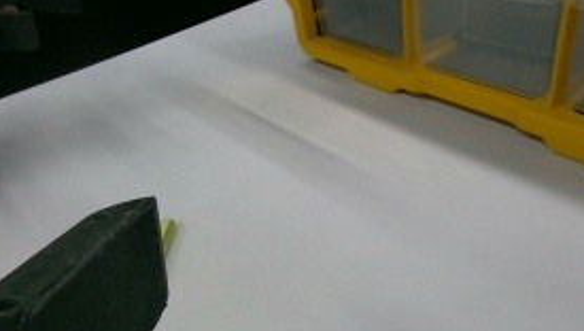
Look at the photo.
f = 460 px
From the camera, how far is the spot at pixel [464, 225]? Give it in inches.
approximately 9.7 inches
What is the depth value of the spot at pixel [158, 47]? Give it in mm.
approximately 592 millimetres
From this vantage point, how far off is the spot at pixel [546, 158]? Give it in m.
approximately 0.277 metres
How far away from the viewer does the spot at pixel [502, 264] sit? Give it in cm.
approximately 22.0 centimetres
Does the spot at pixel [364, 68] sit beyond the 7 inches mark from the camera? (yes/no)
yes
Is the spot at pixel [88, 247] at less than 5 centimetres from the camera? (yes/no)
no
